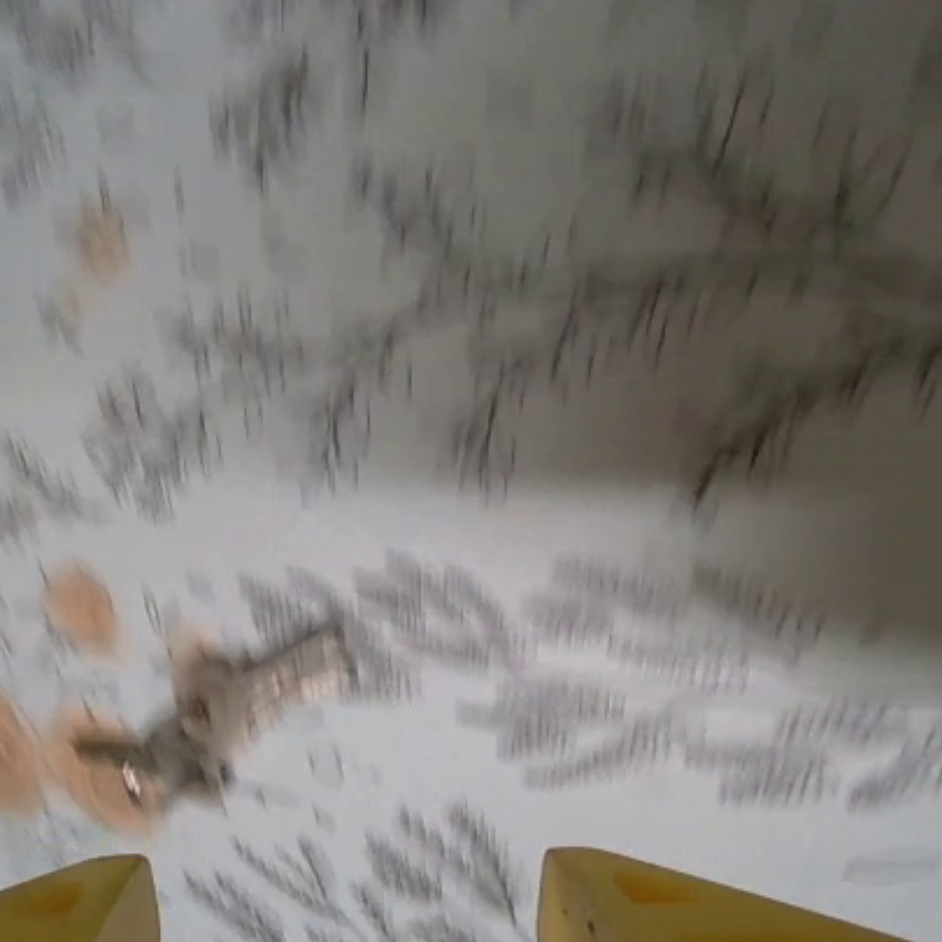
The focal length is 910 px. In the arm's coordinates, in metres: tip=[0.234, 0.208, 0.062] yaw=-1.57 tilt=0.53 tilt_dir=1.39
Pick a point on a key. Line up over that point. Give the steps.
Key: at (210, 715)
Where the gripper would land: (516, 681)
Error right in the picture ≈ -0.058 m
Error up in the picture ≈ -0.022 m
Picture right, in the arm's axes = (cos(yaw), sin(yaw)) = (cos(-1.57), sin(-1.57)) = (0.001, -1.000)
Picture up, in the arm's axes = (-sin(yaw), cos(yaw)) = (1.000, 0.001)
Move = error right × picture right + error up × picture up = -0.058 × (0.001, -1.000) + (-0.022) × (1.000, 0.001) = (-0.022, 0.058) m
Target = tip + move = (0.234, 0.208) + (-0.022, 0.058) = (0.212, 0.266) m
Length of the move = √((-0.022)² + 0.058²) = 0.062 m
Lined up to begin with (within 0.02 m)? 0.062 ≥ 0.02, so no
